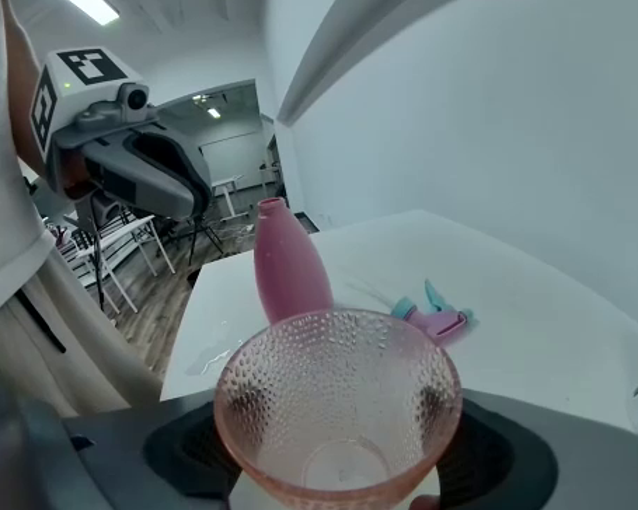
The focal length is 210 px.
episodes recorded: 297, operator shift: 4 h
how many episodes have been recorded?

297 episodes

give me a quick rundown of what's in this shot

A gripper holds a clear pink textured cup near a white table with a pink bottle and a detached spray head on it, while someone with another gripper device stands to the left.

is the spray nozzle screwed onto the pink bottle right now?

No, it's off.

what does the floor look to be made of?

It looks like wood or wood-look planks.

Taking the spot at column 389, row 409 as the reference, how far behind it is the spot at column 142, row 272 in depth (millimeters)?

2692

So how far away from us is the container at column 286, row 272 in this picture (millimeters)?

205

